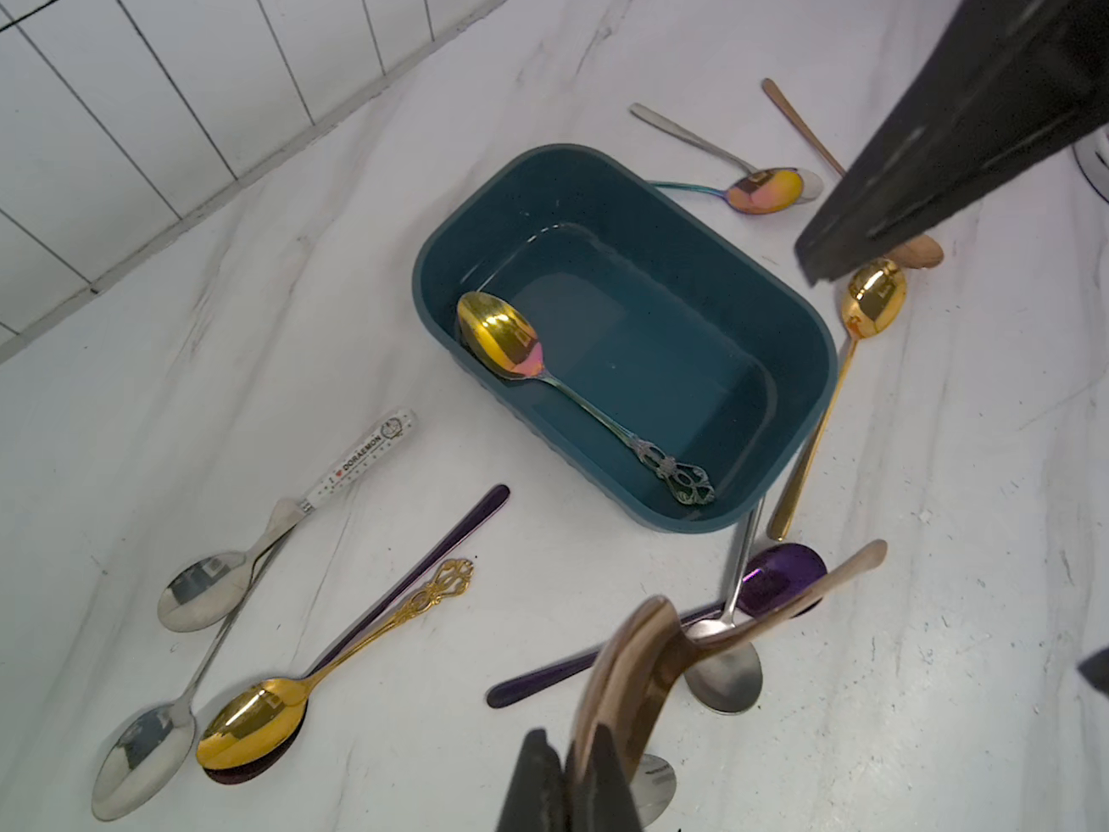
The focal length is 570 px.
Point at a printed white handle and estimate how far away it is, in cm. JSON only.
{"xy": [392, 430], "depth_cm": 37.2}
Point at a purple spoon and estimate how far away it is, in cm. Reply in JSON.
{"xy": [782, 567], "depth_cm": 33.4}
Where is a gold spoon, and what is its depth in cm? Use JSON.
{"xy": [262, 716], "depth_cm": 30.3}
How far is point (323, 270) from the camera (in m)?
0.413
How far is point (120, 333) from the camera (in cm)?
39.4
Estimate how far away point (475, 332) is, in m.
0.327
